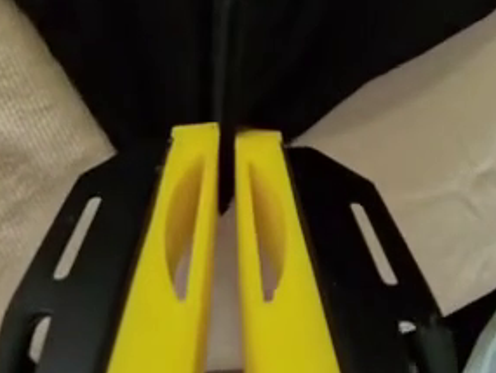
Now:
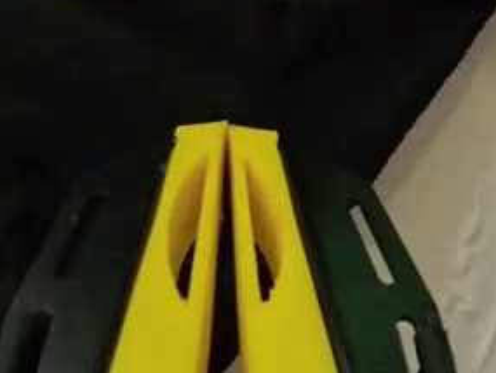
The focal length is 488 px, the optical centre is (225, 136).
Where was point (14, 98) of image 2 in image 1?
out of view
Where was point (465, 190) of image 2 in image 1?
out of view
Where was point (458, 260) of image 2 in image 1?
out of view
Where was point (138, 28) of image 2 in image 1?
out of view
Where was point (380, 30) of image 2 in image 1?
out of view
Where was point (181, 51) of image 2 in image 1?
out of view
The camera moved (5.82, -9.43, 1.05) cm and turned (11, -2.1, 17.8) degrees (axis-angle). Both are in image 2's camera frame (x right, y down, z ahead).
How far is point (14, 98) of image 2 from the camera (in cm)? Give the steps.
In image 1: out of view, so can't triangulate
Depth: about 18.8 cm
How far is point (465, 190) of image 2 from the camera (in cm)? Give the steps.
In image 1: out of view, so can't triangulate
Depth: about 27.7 cm
